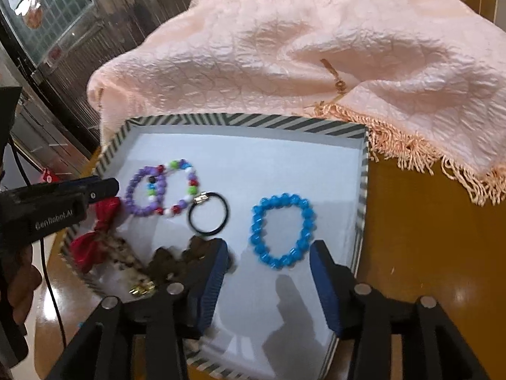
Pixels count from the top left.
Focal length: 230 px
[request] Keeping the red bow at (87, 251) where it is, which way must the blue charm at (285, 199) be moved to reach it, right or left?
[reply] Left.
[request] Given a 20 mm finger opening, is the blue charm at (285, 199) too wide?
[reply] Yes.
